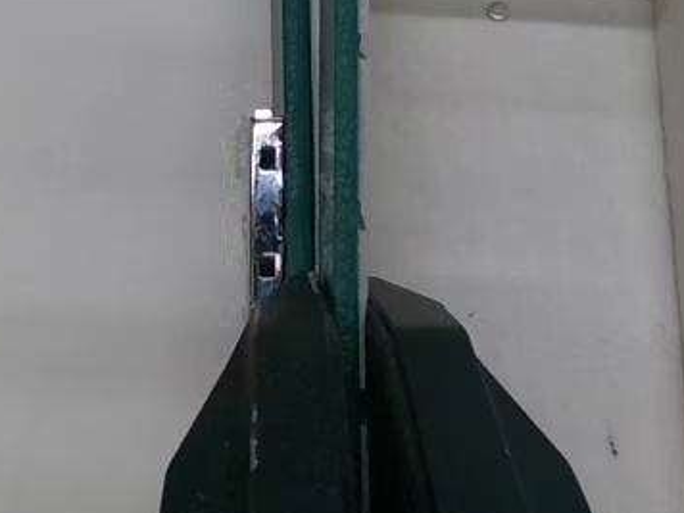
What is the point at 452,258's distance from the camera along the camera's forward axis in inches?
4.60

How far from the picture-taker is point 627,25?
0.129 m

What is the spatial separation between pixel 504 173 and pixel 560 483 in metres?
0.064

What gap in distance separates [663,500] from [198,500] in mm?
78

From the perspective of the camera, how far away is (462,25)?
0.124 m

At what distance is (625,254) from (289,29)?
0.206ft

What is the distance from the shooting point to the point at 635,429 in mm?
115

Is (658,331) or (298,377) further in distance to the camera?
(658,331)

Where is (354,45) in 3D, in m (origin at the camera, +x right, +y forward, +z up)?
(0.001, 0.096, 0.027)

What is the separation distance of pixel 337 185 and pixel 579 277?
0.048m

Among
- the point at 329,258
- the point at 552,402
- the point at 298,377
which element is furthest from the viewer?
the point at 552,402

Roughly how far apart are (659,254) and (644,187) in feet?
0.037

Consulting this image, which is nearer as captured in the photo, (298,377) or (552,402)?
(298,377)

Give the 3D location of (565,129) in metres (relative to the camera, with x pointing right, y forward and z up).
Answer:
(0.036, 0.124, 0.021)

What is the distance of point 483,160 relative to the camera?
12.0cm

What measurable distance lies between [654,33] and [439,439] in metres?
0.094

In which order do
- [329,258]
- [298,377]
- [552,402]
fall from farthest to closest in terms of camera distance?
[552,402], [329,258], [298,377]

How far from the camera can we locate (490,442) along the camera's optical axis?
0.218 ft

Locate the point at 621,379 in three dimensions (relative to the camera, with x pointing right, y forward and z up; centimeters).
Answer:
(4.2, 11.6, -1.8)

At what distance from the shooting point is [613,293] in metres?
0.119

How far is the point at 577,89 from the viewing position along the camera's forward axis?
0.411 ft

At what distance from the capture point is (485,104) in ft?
0.401

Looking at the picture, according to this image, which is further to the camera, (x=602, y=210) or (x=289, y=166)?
(x=602, y=210)
